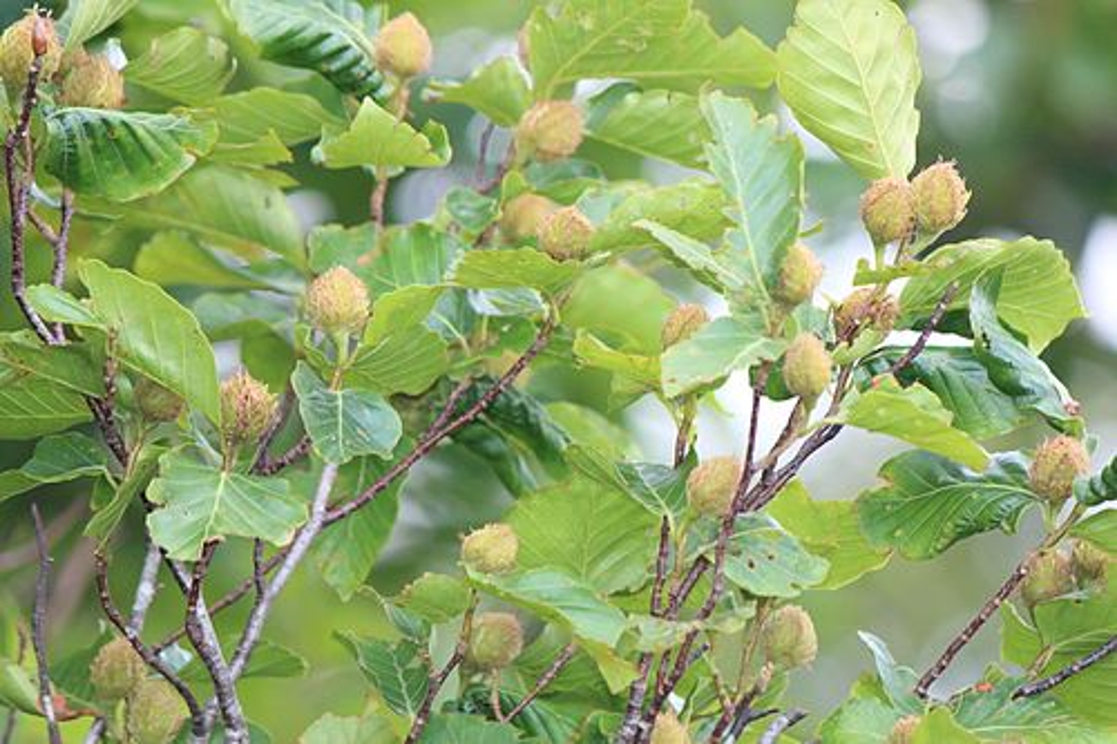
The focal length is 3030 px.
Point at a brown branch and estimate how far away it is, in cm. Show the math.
Location: (144, 646)
Edge pixels: (94, 555), (204, 731)
Size in pixels = √((204 − 94)² + (731 − 555)²) = 208 px
Physical size ≈ 6.2 cm
Distance from the camera = focal length × physical size / size in pixels = 3030 × 6.2 / 208 = 90.3 cm
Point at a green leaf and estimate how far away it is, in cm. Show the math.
Location: (756, 188)
Edge pixels: (738, 99), (765, 311)
Size in pixels = √((765 − 738)² + (311 − 99)²) = 214 px
Physical size ≈ 6.6 cm
Distance from the camera = focal length × physical size / size in pixels = 3030 × 6.6 / 214 = 93.4 cm
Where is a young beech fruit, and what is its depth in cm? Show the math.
Location: (244, 407)
Edge pixels: (242, 443), (246, 374)
Size in pixels = √((246 − 242)² + (443 − 374)²) = 69 px
Physical size ≈ 2.1 cm
Distance from the camera = focal length × physical size / size in pixels = 3030 × 2.1 / 69 = 92.2 cm
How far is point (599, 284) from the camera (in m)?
1.176
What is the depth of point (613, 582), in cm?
94.7
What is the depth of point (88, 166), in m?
0.954
